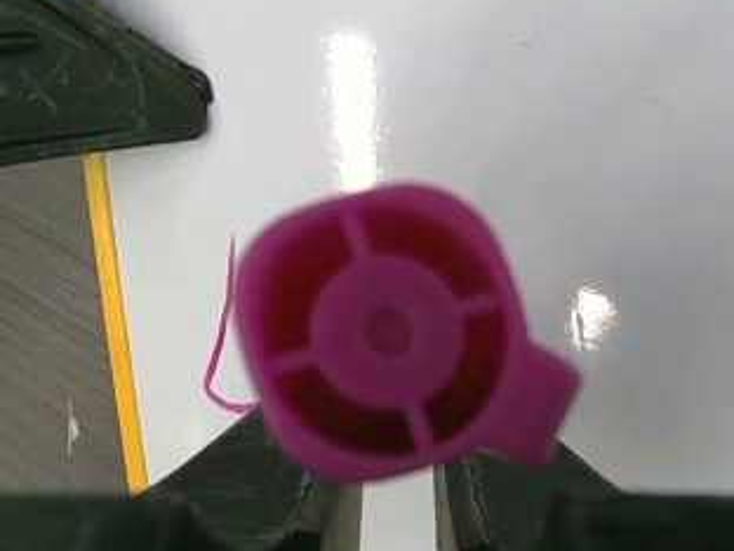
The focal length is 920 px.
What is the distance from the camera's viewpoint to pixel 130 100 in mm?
190

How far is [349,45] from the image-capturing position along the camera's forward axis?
0.580 ft

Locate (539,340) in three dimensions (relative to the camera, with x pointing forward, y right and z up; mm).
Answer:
(183, 35, -13)

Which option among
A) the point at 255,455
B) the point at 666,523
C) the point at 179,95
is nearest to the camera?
the point at 666,523

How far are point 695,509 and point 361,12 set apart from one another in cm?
15.1

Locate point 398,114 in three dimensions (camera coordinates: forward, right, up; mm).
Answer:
(177, 6, 31)

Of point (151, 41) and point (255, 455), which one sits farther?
point (151, 41)

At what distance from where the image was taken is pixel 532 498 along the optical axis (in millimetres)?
80

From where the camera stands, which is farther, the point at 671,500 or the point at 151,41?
the point at 151,41

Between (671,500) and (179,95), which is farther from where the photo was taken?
(179,95)

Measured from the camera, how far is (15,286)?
1.360 ft

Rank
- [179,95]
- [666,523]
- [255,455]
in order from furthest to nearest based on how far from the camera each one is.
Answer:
1. [179,95]
2. [255,455]
3. [666,523]

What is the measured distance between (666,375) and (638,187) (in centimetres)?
3.8

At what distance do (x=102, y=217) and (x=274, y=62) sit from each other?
0.208ft

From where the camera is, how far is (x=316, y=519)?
7.4 centimetres

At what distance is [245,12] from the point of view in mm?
184

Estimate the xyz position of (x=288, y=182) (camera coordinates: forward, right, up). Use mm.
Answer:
(195, -16, 20)

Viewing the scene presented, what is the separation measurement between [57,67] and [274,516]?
138mm

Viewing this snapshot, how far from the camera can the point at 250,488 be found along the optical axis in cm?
8.3

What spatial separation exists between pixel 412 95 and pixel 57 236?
0.907ft

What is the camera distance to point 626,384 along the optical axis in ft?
0.587

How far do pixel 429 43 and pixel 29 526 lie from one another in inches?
5.75

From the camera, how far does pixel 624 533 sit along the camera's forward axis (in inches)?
1.34
